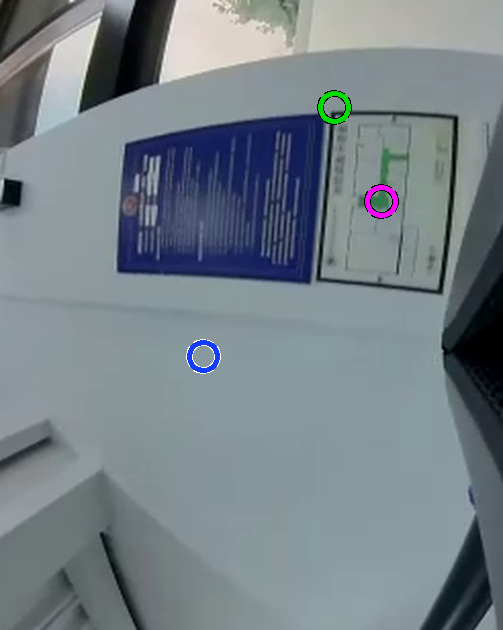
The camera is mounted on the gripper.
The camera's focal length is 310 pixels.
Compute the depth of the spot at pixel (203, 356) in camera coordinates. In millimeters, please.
652 mm
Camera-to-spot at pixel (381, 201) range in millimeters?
458 mm
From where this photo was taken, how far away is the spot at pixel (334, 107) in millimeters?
474 mm
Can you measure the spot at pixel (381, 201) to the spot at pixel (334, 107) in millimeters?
190 mm
